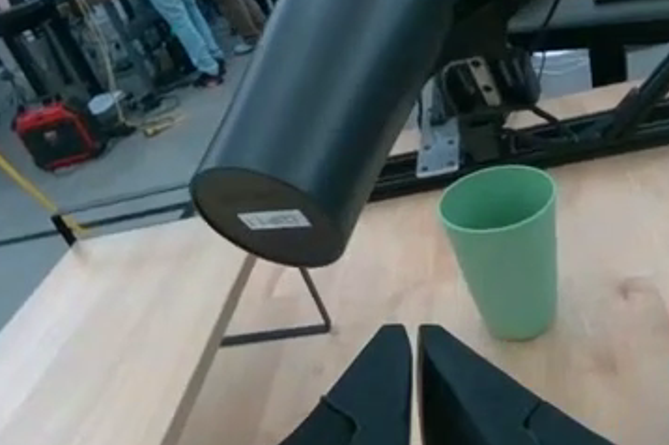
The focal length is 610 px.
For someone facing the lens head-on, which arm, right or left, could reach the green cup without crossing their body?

left

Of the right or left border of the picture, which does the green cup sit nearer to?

right

